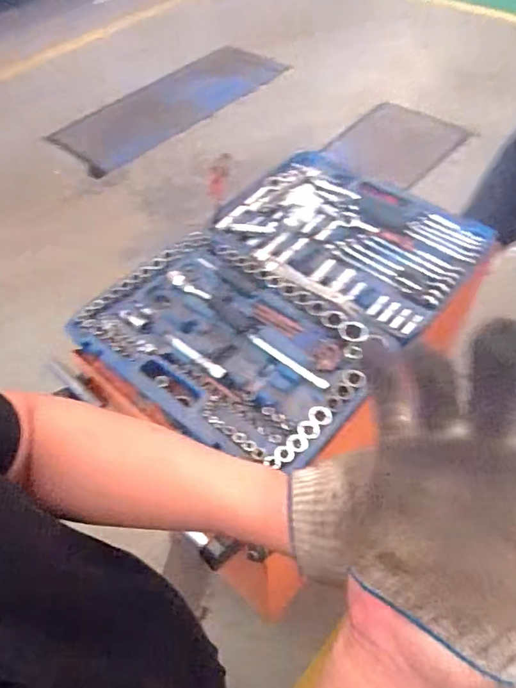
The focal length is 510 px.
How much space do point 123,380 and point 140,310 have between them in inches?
5.11

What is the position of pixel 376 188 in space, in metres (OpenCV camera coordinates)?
(0.255, -0.334, 1.098)

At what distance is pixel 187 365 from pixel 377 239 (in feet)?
1.506

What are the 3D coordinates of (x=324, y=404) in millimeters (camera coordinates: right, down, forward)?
(99, 90, 762)

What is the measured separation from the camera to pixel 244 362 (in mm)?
849

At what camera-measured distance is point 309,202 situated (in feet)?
3.491

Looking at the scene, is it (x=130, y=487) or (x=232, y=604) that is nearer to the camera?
(x=130, y=487)

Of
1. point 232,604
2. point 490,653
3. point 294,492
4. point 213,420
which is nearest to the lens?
point 490,653

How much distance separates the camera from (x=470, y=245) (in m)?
0.979

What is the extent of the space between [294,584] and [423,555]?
1342mm

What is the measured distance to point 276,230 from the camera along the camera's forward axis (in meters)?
1.030

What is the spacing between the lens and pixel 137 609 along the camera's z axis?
0.414 metres

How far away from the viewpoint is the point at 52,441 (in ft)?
1.385

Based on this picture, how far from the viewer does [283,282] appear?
0.918 metres

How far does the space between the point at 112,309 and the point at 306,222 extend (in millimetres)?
430

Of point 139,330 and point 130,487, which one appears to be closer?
point 130,487

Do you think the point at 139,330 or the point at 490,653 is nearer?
the point at 490,653

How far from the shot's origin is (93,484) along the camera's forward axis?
416mm

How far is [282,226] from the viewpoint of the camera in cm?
103.7

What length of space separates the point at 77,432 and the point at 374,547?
26.5 cm

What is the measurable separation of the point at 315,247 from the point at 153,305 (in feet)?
1.102

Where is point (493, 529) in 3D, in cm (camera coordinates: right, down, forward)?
(12.5, 9.8, 27.1)

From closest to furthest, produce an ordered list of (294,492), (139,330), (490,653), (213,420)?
(490,653) → (294,492) → (213,420) → (139,330)
